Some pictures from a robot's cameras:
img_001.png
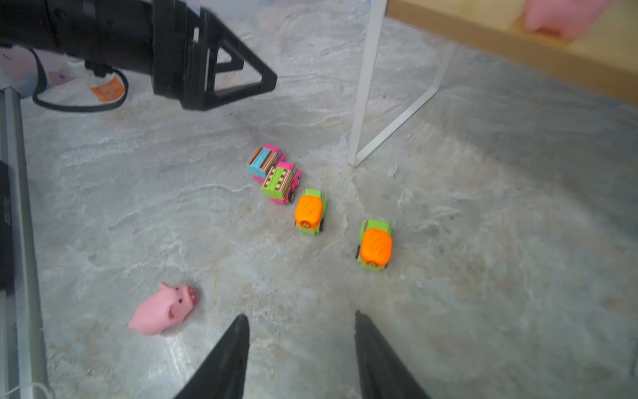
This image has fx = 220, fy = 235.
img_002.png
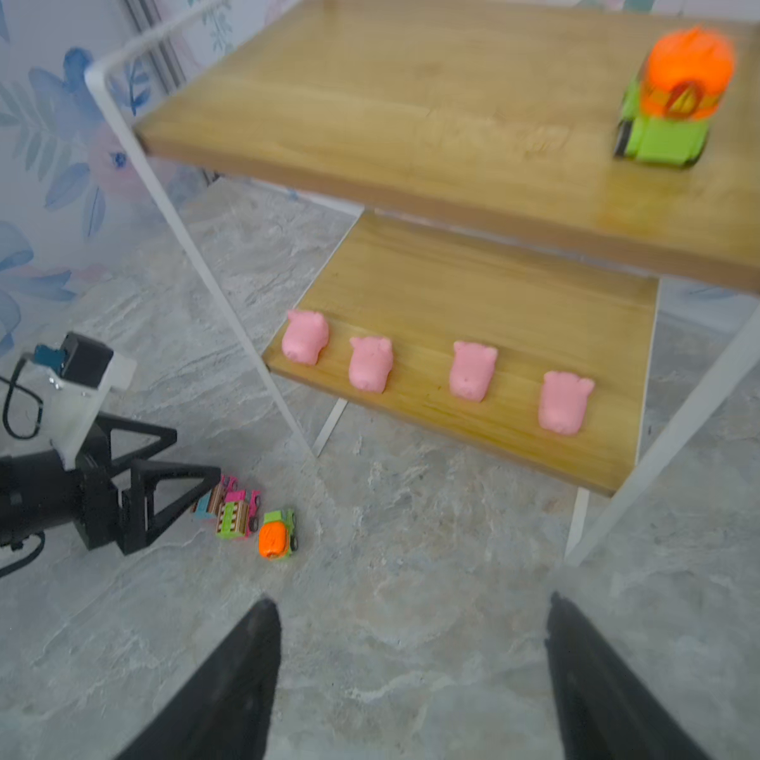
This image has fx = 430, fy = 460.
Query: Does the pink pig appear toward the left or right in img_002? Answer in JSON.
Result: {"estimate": "right"}
